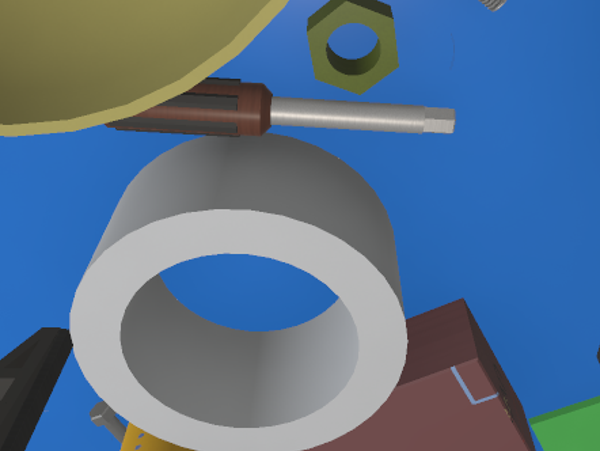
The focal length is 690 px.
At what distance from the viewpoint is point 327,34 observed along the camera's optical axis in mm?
199

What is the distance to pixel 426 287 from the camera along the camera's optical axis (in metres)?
0.270

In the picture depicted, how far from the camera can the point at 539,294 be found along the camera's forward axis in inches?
10.61

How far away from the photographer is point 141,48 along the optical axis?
0.562 feet

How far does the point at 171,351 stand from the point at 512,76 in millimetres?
154

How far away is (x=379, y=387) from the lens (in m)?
0.233

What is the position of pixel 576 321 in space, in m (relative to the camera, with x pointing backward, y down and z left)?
(-0.277, 0.039, -0.112)

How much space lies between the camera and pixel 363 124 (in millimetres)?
216

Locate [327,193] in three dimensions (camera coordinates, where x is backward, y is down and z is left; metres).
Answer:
(-0.215, -0.010, -0.009)

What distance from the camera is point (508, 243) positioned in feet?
0.841

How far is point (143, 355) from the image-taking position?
0.796 ft

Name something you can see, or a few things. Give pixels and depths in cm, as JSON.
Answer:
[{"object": "nut", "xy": [356, 68], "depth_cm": 21.1}, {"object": "box", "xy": [425, 428], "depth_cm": 26.5}, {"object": "tile", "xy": [591, 448], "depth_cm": 31.6}, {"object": "screwdriver", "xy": [259, 110], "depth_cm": 21.1}]

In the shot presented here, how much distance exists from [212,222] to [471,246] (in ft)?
0.356
